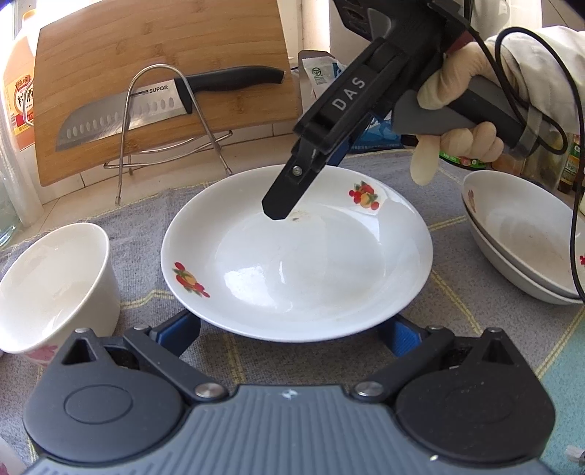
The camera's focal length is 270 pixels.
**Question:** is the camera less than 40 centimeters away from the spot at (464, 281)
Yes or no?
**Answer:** Yes

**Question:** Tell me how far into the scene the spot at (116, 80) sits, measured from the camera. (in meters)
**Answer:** 0.240 meters

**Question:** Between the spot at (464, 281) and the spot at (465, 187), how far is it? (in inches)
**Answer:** 3.7 inches

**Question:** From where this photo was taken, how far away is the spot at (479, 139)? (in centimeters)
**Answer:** 14.1 centimeters

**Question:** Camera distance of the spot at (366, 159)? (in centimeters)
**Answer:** 34.5 centimeters

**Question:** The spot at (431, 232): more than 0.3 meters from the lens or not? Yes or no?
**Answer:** No

